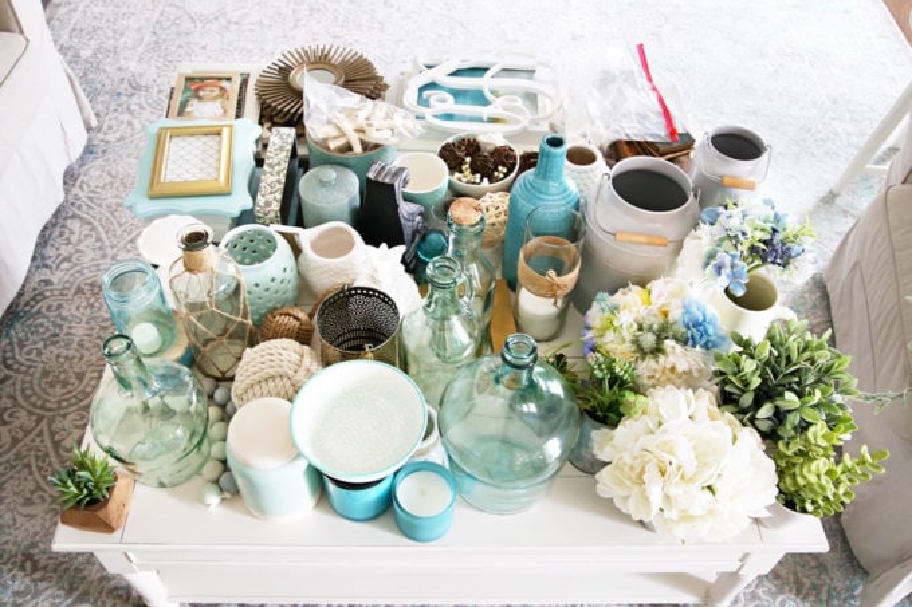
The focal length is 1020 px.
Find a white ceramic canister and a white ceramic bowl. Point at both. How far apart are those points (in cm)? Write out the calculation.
White ceramic canister: at (635, 227), depth ≈ 170.6 cm
White ceramic bowl: at (358, 420), depth ≈ 152.8 cm
Difference across the image ≈ 53.9 cm
Depth difference = 170.6 - 152.8 = 17.8 cm
Straight-line distance = √(difference across the image² + depth difference²) = √(53.9² + 17.8²) = 56.8 cm
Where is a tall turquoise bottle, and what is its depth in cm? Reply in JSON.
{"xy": [535, 197], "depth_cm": 174.1}
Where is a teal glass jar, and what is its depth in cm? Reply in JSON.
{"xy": [507, 428], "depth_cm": 154.8}
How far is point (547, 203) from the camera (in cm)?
173.9
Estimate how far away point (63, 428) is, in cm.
226.4
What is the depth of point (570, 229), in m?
1.772
